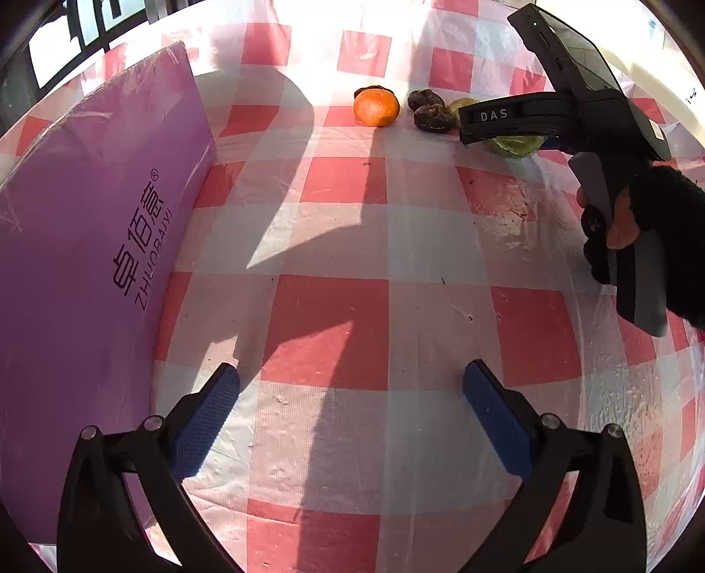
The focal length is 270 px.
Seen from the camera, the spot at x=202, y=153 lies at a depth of 6.8 inches.
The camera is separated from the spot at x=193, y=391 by 4.2 inches.
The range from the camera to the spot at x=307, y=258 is 5.7 inches.
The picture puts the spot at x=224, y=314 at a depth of 5.0 inches.
